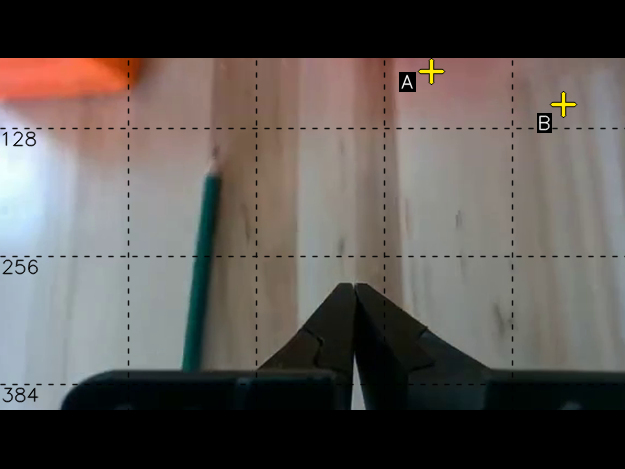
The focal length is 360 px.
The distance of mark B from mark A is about 2 inches.
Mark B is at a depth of 6 inches.
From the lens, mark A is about 6 inches away.
